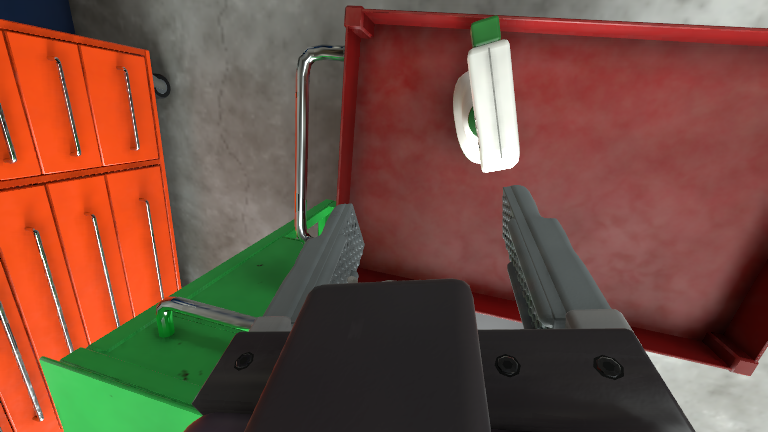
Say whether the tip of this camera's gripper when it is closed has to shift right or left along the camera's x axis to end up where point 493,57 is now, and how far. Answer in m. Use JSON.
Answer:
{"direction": "right", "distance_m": 0.043}

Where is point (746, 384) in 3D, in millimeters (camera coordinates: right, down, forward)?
(1389, 645, 1167)

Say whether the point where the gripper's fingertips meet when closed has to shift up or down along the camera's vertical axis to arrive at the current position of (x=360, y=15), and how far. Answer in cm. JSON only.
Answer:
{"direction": "up", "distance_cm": 25.5}

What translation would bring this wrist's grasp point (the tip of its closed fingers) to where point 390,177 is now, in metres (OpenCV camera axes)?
(-0.011, -0.064, 0.341)

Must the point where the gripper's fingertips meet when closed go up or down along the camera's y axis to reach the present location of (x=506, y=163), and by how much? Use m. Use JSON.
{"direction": "up", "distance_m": 0.037}

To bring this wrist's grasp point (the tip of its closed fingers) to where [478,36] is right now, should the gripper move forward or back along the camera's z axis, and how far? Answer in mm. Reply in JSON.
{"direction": "forward", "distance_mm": 26}

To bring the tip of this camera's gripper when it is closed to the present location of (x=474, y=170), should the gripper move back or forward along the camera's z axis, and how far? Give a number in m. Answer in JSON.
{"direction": "forward", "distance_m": 0.307}

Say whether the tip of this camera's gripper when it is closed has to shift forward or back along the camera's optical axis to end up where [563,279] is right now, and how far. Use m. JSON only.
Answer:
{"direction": "back", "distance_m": 0.069}

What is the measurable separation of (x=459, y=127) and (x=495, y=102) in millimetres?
152

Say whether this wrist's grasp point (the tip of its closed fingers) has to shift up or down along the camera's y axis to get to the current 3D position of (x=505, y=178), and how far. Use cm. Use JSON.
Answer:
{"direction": "up", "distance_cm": 5.7}

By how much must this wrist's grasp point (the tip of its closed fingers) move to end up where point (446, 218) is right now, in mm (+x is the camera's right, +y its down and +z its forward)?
(80, 3, 340)

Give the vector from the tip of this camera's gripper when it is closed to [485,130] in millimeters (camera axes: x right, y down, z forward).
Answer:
(44, -57, 40)

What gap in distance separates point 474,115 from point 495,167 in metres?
0.041

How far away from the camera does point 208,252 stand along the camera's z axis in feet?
5.253

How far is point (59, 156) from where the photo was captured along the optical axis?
964 millimetres

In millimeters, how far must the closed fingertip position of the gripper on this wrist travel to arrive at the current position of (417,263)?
387

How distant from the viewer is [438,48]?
425mm

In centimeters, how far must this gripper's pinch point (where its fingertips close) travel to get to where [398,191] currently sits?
34.7

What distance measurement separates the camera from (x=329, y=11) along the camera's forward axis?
3.650ft

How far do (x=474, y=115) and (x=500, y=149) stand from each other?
3.8cm
